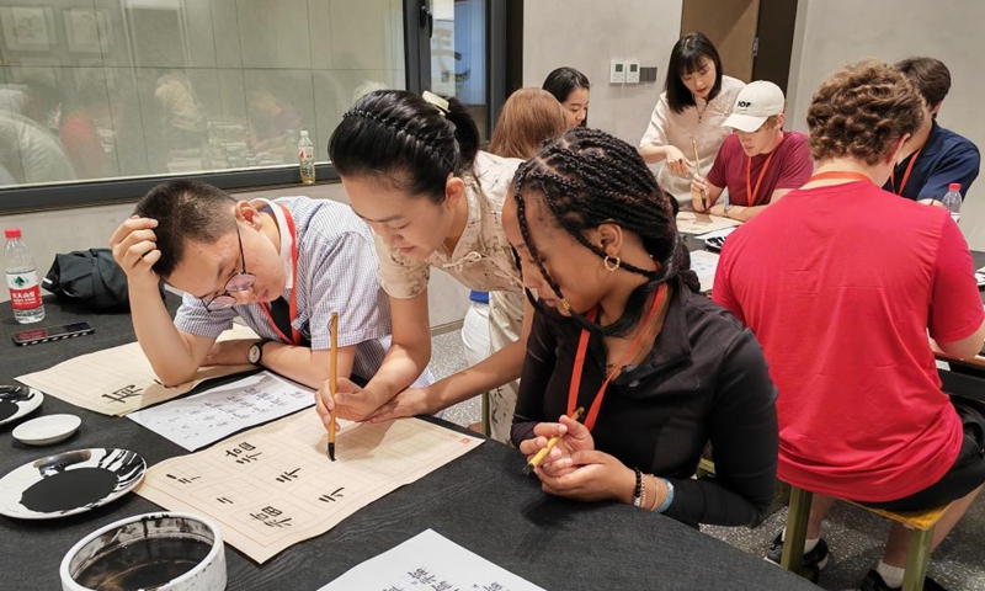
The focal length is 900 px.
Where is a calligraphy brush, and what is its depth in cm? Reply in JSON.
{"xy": [333, 381], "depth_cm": 155.3}
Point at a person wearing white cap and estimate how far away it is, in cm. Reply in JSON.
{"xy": [754, 158], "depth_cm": 338.0}
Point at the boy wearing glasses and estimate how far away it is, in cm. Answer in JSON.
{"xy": [253, 283], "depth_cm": 174.8}
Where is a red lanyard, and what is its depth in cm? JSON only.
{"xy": [615, 369], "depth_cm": 140.8}
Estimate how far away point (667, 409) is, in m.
1.418
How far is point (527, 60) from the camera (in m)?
4.222
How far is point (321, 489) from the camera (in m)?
1.384
